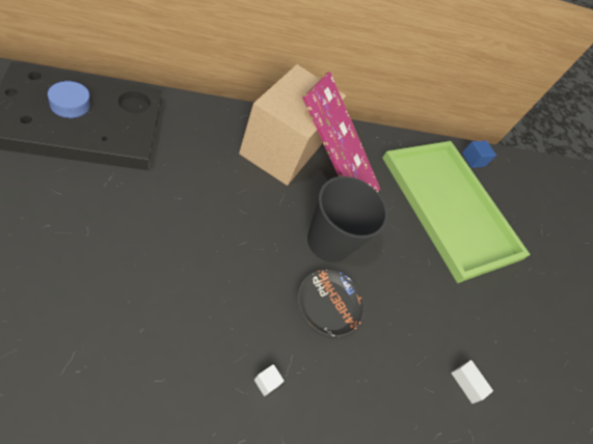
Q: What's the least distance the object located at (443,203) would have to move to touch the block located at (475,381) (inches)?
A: 4
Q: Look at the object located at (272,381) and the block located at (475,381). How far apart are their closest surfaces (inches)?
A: 8
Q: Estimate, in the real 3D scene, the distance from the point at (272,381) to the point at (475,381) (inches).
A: 9
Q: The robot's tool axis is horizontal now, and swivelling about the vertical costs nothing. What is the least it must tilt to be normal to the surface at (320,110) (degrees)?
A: 47
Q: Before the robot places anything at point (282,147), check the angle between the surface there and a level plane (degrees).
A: 90
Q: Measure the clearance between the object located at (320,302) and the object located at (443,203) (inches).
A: 6
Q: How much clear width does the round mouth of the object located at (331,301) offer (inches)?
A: 3
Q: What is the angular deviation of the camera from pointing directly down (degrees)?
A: 36
